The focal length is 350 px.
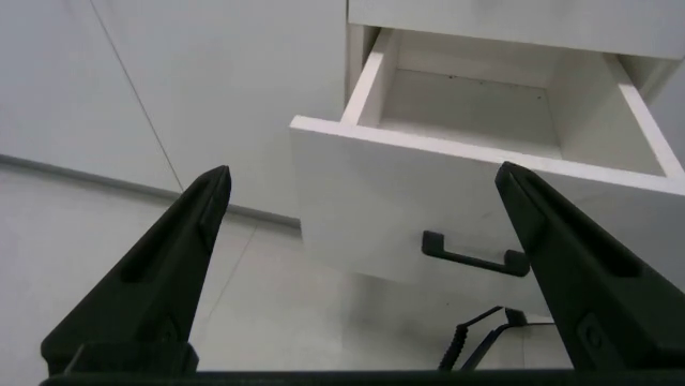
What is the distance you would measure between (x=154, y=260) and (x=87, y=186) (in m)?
1.099

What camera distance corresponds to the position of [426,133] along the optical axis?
1.851ft

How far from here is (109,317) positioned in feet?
0.226

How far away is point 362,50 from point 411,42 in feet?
0.717

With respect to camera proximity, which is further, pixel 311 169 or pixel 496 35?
pixel 496 35

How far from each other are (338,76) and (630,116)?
13.90 inches

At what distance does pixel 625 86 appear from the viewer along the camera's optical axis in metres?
0.419

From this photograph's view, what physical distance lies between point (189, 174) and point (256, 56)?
1.148 feet

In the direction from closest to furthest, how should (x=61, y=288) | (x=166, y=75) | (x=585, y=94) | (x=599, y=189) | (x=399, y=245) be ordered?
(x=599, y=189)
(x=399, y=245)
(x=585, y=94)
(x=166, y=75)
(x=61, y=288)

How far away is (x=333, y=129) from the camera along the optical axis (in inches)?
11.85

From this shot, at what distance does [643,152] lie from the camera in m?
0.358

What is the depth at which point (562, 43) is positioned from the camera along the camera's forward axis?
1.306ft

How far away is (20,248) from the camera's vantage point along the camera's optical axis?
848 mm

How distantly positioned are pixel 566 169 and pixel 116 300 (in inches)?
11.92

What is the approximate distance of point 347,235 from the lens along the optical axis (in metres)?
0.394

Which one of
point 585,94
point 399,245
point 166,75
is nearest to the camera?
point 399,245

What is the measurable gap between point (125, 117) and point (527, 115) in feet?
2.420

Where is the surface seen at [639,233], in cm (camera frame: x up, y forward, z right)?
(-2.8, 29.2, 24.8)

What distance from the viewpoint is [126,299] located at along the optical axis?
73mm

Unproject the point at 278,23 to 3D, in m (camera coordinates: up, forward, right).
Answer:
(0.234, 0.465, -0.084)

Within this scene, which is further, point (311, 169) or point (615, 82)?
point (615, 82)

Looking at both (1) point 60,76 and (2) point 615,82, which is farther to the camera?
(1) point 60,76

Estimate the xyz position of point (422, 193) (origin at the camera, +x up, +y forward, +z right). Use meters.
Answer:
(0.005, 0.321, 0.073)
